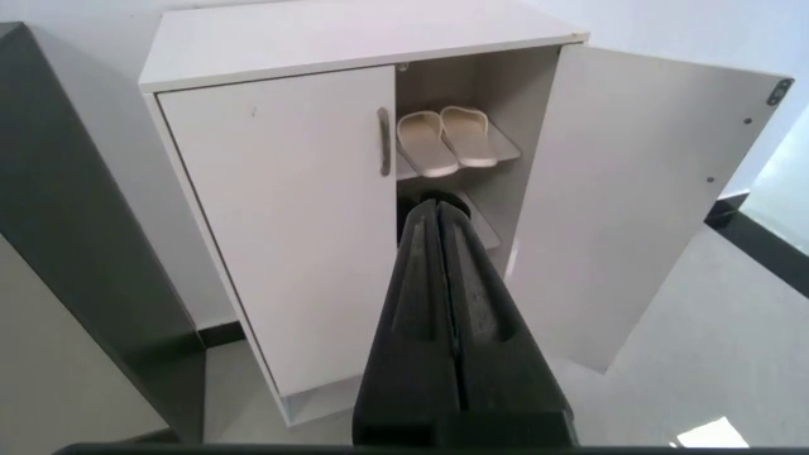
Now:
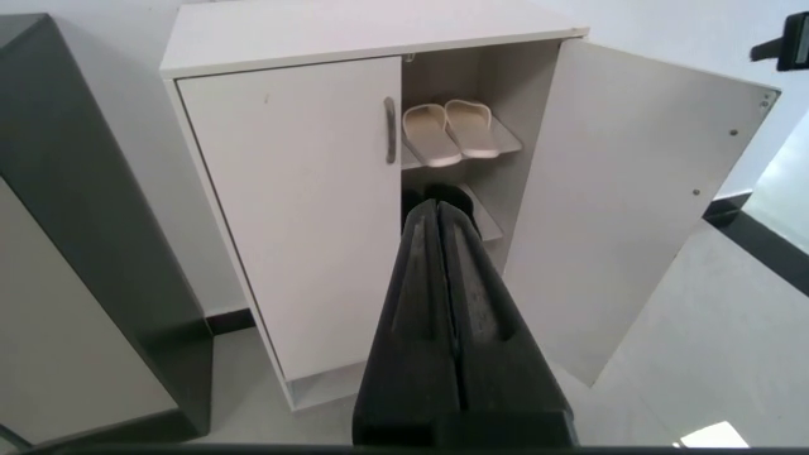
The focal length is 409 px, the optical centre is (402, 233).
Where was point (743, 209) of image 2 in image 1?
[740, 209]
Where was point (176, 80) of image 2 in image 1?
[156, 94]
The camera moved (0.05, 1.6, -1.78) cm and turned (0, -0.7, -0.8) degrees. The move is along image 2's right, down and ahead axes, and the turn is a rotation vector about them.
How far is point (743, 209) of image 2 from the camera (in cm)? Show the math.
In image 1: (740, 209)
Lens distortion: small
Corrected for the turn = (740, 209) rotated by (0, 0.7, 0.8) degrees = (749, 214)
Parallax in x = 749 - 743 = 6 px, too small to triangulate
Depth by eye ≈ 127.4 cm
